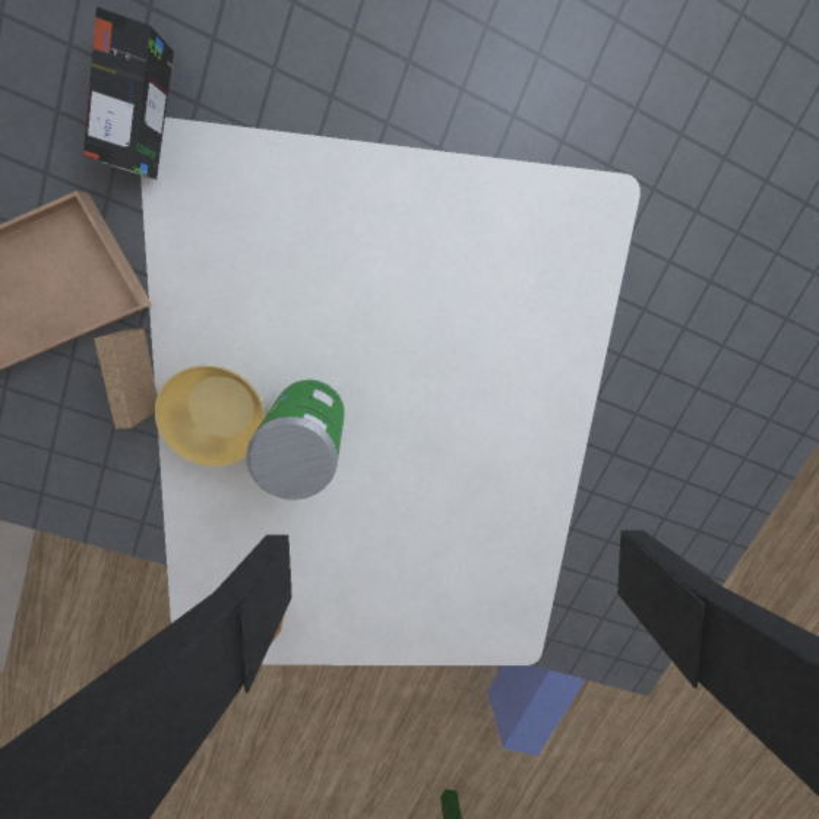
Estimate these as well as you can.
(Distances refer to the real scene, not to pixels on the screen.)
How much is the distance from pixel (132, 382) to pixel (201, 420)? Approx. 7.0 centimetres
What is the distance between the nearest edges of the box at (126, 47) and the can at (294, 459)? Approx. 19.9 centimetres
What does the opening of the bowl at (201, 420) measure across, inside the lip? Approx. 9.1 centimetres
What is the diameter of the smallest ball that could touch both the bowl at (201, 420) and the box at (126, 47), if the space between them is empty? Approx. 15.1 centimetres
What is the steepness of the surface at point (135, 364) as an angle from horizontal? Approx. 90°
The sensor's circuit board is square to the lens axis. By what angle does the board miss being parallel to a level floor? Approx. 18°
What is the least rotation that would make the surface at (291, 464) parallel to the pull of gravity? Approx. 90°
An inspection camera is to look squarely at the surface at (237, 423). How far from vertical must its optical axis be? Approx. 1°
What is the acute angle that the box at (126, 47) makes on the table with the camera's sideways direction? Approx. 74°
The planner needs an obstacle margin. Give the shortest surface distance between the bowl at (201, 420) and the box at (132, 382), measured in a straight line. Approx. 1.1 centimetres
